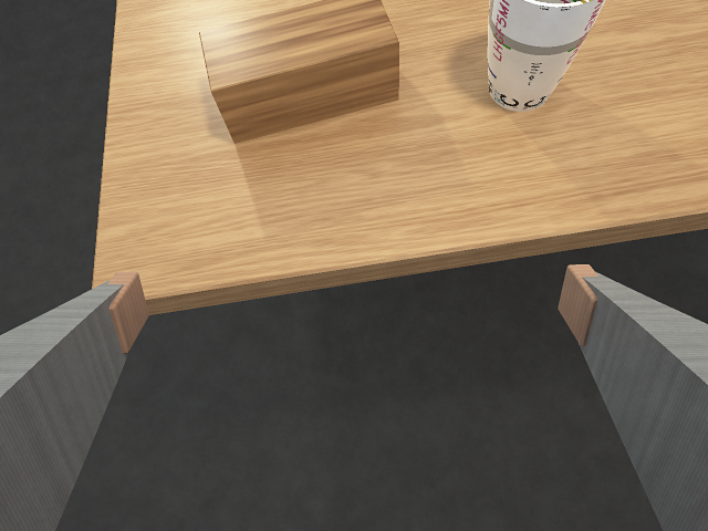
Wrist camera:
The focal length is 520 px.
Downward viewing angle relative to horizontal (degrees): 65 degrees
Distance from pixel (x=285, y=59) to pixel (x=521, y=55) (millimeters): 148 mm
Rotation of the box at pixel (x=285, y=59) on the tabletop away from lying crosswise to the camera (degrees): 15 degrees
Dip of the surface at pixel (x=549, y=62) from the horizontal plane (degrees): 83 degrees
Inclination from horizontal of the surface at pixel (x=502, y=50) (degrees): 83 degrees
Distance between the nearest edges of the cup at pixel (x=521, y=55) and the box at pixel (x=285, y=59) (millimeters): 58 mm
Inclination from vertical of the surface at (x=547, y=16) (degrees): 2 degrees
